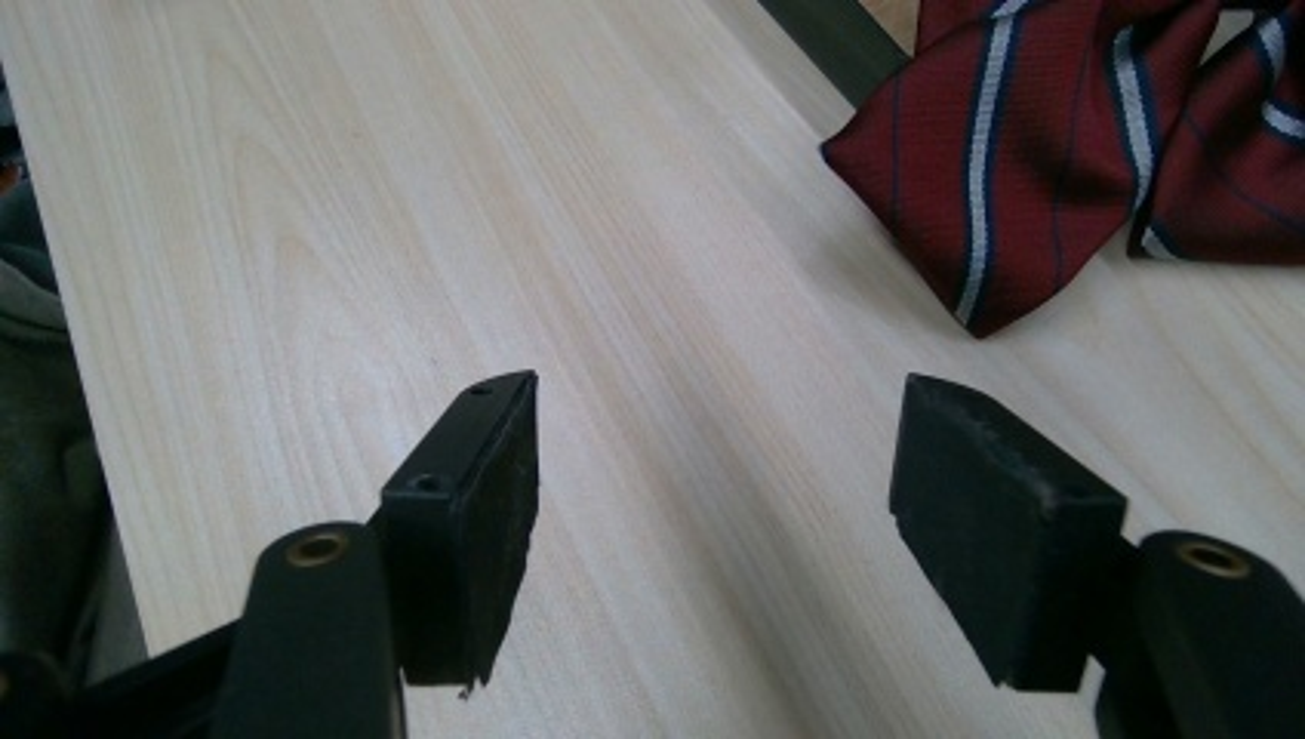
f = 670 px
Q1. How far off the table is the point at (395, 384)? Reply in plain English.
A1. It's 0.0cm up.

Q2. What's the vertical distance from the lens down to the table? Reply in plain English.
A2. It's 16.2cm up.

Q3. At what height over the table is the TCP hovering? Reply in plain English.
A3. I'd estimate 5.3cm.

